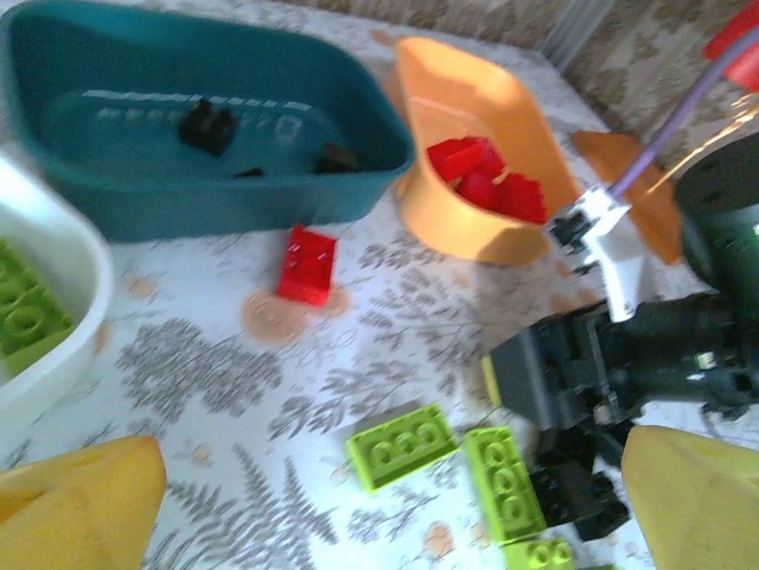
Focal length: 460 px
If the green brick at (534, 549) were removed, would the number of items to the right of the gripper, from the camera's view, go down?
Yes

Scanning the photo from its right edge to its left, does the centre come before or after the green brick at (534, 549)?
After

